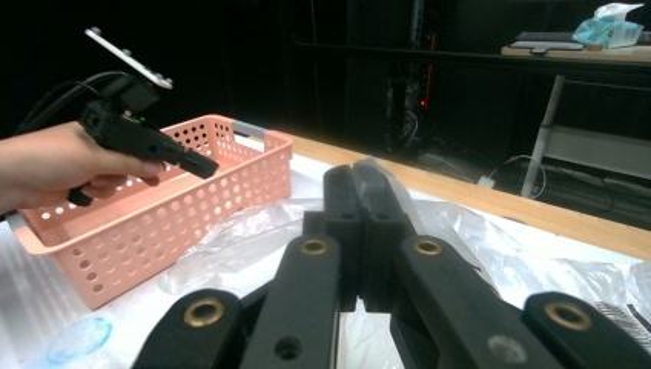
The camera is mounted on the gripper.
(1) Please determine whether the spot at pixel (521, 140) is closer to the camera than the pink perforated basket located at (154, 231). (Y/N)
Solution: N.
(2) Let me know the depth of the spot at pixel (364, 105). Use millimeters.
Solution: 1623 millimeters.
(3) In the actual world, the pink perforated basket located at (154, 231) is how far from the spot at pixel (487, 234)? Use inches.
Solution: 13.5 inches.
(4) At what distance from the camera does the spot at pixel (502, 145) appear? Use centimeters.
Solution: 171.1 centimeters.
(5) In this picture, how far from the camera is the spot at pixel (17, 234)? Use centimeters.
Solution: 28.8 centimeters.
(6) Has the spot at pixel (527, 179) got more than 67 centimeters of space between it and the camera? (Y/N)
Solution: Y.
